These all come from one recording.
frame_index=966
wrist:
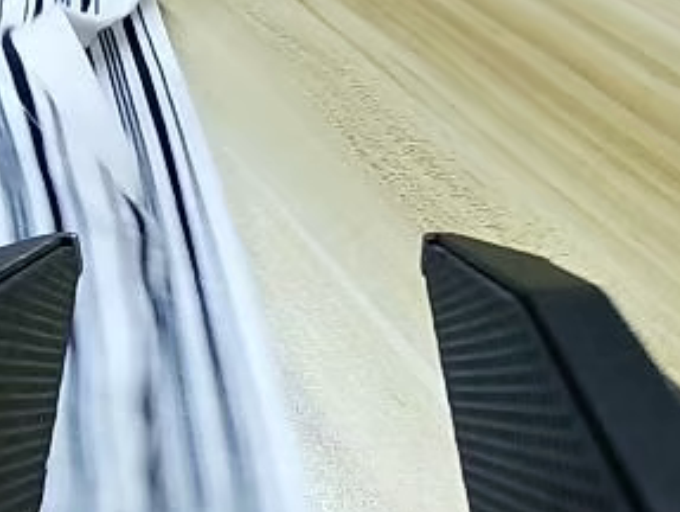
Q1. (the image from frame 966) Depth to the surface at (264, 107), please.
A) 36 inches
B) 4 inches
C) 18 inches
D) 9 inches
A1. D) 9 inches

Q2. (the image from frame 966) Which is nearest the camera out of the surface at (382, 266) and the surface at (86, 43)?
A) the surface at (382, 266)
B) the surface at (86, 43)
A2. A) the surface at (382, 266)

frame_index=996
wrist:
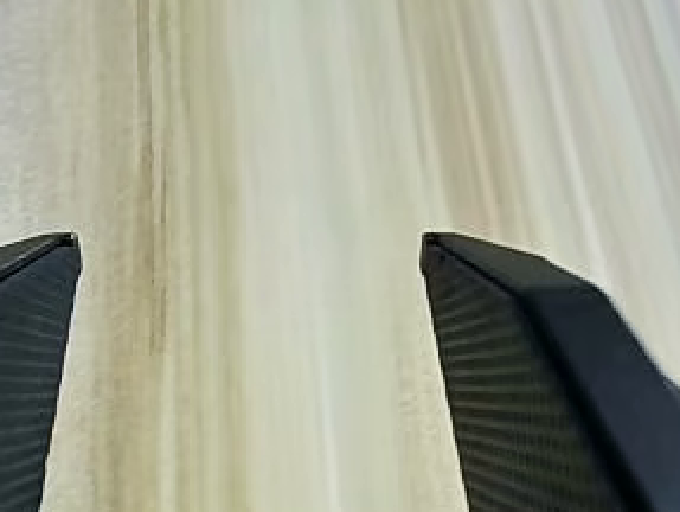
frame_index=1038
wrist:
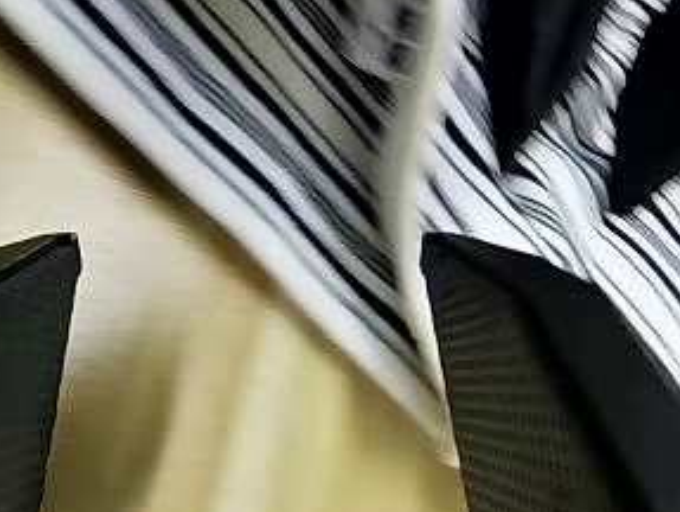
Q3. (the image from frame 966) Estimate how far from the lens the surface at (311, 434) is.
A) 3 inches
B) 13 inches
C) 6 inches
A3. C) 6 inches

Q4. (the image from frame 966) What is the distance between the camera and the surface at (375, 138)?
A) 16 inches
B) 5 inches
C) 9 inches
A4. C) 9 inches

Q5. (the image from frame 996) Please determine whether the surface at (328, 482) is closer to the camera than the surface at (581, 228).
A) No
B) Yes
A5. B) Yes

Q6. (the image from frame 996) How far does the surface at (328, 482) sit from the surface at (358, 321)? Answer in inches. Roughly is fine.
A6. 2 inches

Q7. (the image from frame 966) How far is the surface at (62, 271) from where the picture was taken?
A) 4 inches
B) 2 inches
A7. A) 4 inches

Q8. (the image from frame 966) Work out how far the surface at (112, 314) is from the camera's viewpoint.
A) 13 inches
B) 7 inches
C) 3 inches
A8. B) 7 inches

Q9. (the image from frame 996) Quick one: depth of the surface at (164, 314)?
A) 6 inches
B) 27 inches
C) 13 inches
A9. A) 6 inches

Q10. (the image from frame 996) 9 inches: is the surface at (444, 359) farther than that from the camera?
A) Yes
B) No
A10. B) No

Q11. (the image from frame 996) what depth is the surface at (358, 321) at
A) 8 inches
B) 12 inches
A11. A) 8 inches

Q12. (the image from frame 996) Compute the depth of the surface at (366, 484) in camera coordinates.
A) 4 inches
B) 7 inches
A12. B) 7 inches

